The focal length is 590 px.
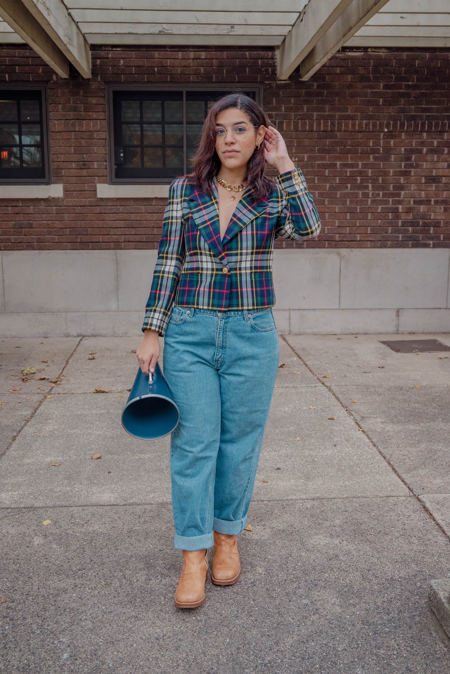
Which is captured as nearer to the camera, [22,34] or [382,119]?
[22,34]

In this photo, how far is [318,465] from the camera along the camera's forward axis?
12.3 ft

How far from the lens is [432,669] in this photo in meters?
2.02

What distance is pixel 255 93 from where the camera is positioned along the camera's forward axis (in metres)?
7.43

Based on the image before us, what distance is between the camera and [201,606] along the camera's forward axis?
237 cm

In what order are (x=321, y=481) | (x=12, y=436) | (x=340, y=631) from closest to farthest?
(x=340, y=631) < (x=321, y=481) < (x=12, y=436)

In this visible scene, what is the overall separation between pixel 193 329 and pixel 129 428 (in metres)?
0.45

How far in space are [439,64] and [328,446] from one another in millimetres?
5696

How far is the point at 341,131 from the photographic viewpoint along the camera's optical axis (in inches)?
294

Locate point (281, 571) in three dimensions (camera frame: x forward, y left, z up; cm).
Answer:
(260, -25, -103)

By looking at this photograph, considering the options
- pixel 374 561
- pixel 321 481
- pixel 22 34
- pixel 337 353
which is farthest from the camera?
pixel 337 353

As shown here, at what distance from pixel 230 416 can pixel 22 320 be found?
18.9 feet

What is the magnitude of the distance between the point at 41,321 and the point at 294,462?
474 cm

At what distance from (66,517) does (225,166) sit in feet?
6.46

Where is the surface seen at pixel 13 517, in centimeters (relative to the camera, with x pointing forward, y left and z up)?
(309, 110, -94)

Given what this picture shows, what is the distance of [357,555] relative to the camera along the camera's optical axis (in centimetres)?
271

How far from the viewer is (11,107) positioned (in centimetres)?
735

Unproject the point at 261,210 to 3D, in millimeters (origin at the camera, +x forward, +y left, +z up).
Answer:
(2326, -142, 499)

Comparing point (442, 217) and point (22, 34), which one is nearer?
point (22, 34)

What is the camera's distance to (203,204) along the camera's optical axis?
91.4 inches

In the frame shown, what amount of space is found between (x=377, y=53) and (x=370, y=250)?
2.42 metres

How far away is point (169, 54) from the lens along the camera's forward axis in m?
7.21

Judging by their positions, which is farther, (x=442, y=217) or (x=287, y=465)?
(x=442, y=217)
